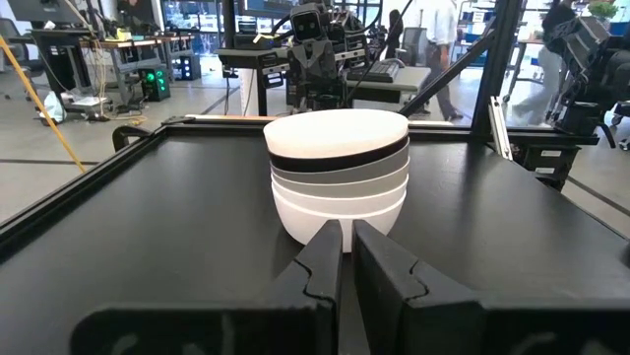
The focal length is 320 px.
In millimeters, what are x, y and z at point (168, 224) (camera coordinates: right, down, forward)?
(-186, 55, 397)

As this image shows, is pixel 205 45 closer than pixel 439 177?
No

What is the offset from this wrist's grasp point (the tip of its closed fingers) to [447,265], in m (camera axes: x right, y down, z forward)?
(0.128, 0.072, 0.229)

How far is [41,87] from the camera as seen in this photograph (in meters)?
4.068

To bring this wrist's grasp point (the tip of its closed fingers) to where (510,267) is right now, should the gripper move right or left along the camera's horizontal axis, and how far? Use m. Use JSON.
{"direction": "right", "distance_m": 0.195}

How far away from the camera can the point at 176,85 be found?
529.1 cm

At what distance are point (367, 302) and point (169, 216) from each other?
389 mm

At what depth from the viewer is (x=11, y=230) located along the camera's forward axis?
1.177 feet

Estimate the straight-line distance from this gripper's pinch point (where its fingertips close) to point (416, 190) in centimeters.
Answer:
41.1

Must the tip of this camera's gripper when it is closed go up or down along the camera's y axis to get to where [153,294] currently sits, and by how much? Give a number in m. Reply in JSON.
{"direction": "down", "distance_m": 0.086}

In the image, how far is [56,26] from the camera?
3.613m

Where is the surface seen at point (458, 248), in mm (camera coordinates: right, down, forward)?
(162, 78, 366)

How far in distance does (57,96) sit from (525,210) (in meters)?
4.842

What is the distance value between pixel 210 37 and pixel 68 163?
3165 millimetres

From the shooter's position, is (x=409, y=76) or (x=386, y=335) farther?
(x=409, y=76)

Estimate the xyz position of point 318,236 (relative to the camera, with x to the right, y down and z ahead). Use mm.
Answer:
(0, 15, 89)

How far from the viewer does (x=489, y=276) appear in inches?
12.73

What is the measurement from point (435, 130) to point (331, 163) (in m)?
0.553

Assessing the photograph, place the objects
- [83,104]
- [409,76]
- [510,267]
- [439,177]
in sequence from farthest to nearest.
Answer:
[83,104]
[409,76]
[439,177]
[510,267]

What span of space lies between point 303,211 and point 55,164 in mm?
3334

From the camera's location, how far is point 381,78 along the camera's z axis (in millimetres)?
1086

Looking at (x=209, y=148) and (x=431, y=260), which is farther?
(x=209, y=148)

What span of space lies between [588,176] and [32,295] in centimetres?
364.7

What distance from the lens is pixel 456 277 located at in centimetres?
32.2

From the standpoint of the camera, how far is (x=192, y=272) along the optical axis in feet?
1.055

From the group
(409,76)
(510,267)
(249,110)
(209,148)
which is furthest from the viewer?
(249,110)

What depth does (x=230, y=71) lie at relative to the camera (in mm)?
1380
